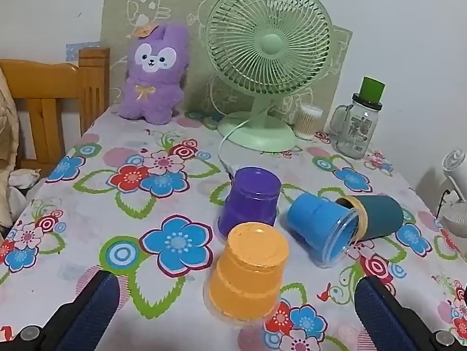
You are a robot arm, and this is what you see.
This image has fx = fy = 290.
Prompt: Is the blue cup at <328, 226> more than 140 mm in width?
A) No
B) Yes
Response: A)

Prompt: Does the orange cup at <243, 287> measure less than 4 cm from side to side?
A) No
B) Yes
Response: A)

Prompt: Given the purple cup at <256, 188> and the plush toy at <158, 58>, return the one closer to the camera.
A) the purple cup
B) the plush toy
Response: A)

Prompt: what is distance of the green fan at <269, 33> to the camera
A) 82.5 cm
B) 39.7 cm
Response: B)

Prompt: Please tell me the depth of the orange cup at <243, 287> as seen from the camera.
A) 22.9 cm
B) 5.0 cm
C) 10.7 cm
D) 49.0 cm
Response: A)

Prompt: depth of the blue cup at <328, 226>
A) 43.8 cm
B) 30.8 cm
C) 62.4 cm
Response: B)

